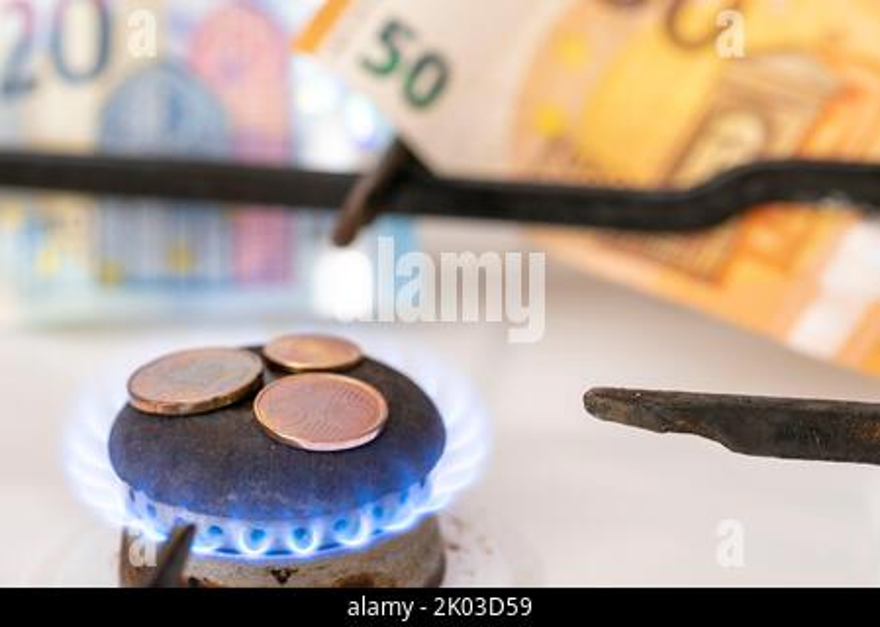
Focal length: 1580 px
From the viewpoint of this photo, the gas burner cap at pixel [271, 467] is 23.9 cm away.
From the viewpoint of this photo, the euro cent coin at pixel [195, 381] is 25.7 cm away.
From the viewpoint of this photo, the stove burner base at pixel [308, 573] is 24.6 cm away.
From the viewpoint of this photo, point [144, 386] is 25.7 cm away.
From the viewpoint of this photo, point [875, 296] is 34.0 cm away.
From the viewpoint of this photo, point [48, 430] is 31.2 cm away.
